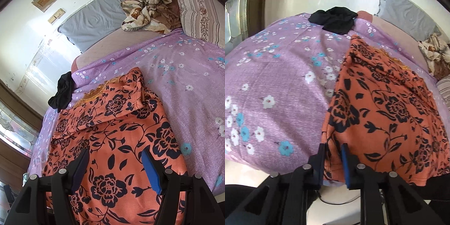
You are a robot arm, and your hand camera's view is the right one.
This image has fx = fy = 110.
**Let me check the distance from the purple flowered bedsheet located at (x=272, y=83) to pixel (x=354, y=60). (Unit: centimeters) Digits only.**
21.0

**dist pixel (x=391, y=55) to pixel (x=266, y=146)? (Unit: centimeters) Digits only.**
69.9

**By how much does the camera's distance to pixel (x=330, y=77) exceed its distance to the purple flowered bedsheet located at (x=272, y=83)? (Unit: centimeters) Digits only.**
4.3

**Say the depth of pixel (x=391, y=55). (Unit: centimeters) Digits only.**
51.0

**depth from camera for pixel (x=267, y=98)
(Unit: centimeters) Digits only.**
14.5

